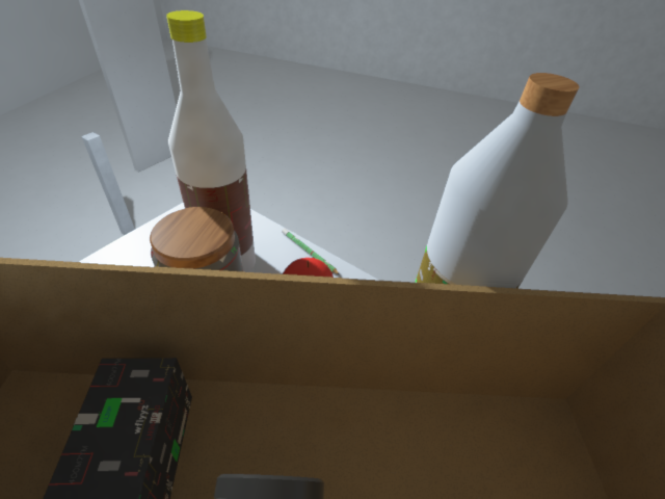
Prompt: The pencil at [309, 250] and pixel [398, 136]: distance?
Response: About 2073mm

Prompt: Would you say pixel [398, 136] is behind the pencil at [309, 250], depth-wise, from the camera's view? Yes or no?
Response: Yes

Prompt: I'd like the distance from the camera to pixel [330, 372].
Response: About 396mm

Prompt: What's the 3D distance pixel [163, 129] to the bottle at [504, 194]?
Response: About 2075mm

Prompt: How far apart are pixel [215, 350] and pixel [317, 454] in real space, point to point?
Response: About 137mm

Prompt: Range to the bottle at [504, 194]?
Response: About 269mm

